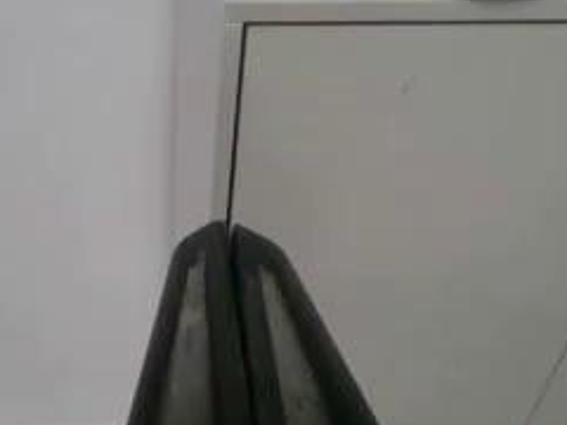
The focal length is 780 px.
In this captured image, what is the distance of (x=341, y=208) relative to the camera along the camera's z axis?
1.545ft

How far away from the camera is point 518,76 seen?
44.3cm

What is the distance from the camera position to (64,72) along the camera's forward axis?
70.2 centimetres

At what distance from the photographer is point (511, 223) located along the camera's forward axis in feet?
1.671

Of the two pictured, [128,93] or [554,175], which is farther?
[128,93]

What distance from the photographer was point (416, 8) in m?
0.405

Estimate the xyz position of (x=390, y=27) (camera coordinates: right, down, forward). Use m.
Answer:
(0.051, -0.092, 0.407)

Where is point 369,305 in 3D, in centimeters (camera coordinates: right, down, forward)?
(5.6, 6.4, 53.0)

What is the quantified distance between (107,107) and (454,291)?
1.232ft

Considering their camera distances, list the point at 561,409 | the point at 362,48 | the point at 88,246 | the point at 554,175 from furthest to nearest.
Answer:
the point at 88,246
the point at 561,409
the point at 554,175
the point at 362,48

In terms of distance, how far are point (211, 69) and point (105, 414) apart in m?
0.697

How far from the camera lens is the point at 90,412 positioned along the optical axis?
3.226 feet

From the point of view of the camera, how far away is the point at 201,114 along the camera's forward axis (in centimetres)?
45.5

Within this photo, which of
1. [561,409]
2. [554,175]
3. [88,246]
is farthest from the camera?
[88,246]

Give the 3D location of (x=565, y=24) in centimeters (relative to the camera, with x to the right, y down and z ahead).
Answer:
(14.3, -9.5, 43.2)

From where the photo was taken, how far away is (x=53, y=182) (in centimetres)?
76.5

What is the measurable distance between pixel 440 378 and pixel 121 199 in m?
0.375

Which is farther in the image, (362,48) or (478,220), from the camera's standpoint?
(478,220)

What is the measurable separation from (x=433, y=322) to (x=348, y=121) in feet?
0.613

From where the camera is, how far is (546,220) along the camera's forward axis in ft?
1.688

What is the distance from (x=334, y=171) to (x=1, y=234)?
1.554 feet

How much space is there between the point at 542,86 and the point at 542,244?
4.75 inches
